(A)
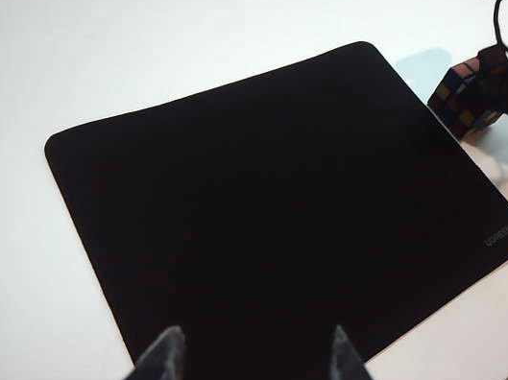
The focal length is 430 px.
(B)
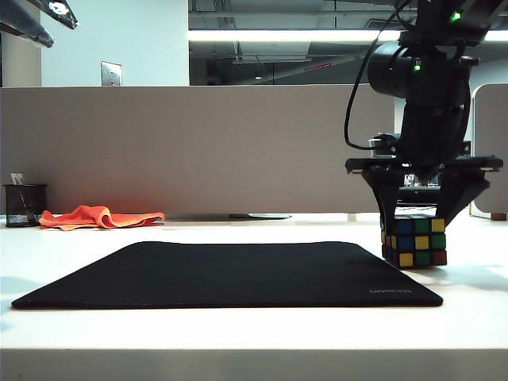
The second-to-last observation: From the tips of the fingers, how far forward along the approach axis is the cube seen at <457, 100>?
roughly 36.8 centimetres
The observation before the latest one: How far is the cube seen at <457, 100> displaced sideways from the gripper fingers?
right 16.9 centimetres
